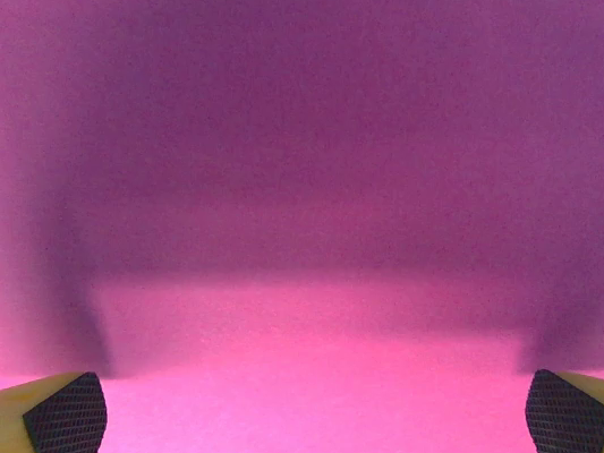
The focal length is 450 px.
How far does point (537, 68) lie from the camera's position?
77mm

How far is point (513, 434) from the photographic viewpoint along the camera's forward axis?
0.107 m

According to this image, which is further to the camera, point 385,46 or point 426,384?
point 426,384

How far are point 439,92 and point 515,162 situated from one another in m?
0.020

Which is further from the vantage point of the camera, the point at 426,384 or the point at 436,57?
the point at 426,384

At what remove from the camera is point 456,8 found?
7.4 centimetres

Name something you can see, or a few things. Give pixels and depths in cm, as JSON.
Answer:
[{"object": "sheet", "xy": [308, 122], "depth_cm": 8.2}]

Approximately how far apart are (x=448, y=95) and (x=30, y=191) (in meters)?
0.082

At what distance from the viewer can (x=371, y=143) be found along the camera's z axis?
0.083 meters

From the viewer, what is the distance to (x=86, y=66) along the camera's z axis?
79 mm

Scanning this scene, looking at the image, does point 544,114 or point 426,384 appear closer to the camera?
point 544,114

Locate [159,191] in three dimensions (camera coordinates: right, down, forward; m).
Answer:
(-0.028, -0.007, 0.087)

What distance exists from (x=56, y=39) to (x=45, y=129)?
16mm

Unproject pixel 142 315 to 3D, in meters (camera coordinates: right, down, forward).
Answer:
(-0.035, 0.019, 0.097)

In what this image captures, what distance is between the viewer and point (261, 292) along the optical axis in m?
0.094

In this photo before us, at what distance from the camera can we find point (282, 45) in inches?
3.04

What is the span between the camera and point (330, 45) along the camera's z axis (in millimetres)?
77

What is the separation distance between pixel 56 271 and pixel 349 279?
62 millimetres
